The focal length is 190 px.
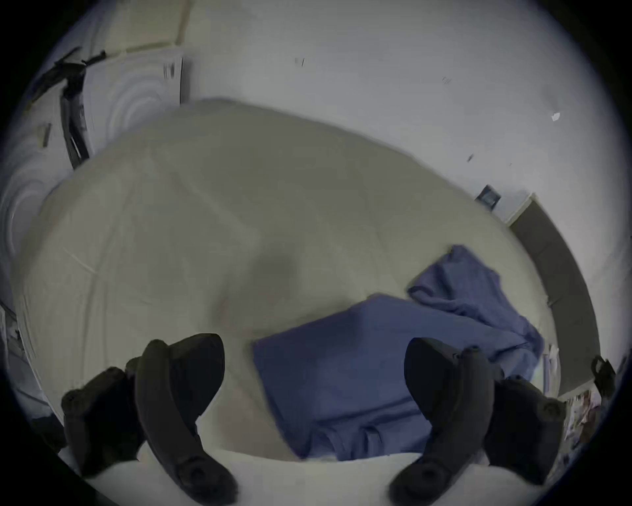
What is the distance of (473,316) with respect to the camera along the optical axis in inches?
9.67

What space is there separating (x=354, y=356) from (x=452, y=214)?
1.775 feet

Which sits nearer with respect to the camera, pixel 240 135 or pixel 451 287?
pixel 451 287

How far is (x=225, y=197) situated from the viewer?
0.784ft

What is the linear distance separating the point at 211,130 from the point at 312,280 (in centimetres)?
45.7

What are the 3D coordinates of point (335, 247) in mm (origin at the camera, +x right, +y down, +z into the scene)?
(25, -9, 245)

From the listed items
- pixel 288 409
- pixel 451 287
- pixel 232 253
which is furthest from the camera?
pixel 451 287

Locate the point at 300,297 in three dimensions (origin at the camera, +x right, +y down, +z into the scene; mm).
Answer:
(-17, 45, 191)

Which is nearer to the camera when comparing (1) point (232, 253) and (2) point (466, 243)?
(1) point (232, 253)

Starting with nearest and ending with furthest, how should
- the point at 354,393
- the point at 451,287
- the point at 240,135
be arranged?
1. the point at 354,393
2. the point at 451,287
3. the point at 240,135

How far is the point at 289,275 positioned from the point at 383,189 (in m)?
0.315

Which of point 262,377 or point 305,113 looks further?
point 305,113

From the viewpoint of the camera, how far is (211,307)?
0.517 feet

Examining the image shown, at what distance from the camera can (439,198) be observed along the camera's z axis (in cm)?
51.4

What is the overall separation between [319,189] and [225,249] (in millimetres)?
191

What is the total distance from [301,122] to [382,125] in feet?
1.308

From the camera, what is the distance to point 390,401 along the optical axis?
0.483ft

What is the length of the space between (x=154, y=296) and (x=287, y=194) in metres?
0.228

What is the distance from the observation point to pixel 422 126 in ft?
2.117

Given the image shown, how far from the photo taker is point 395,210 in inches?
13.85

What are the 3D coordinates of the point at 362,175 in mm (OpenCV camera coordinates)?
(107, -182, 404)

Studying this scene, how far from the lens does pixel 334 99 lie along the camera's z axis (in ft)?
2.119

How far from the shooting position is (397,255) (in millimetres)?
273
